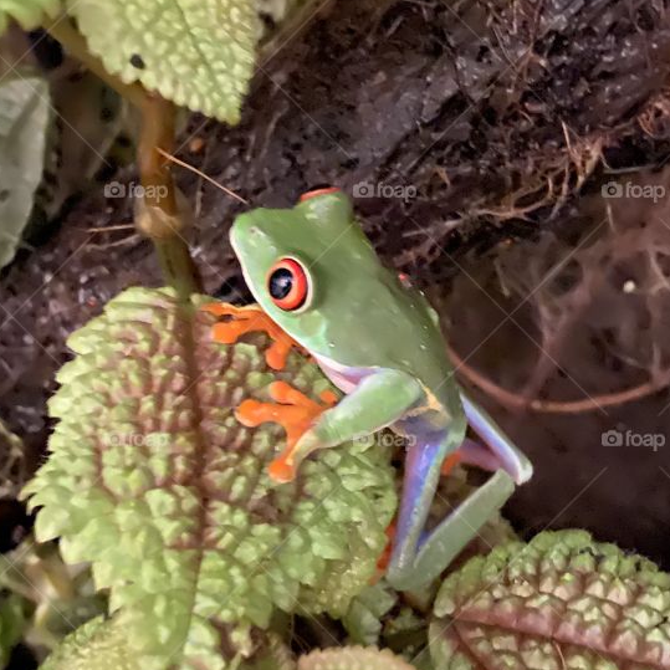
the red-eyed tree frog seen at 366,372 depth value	6.2 inches
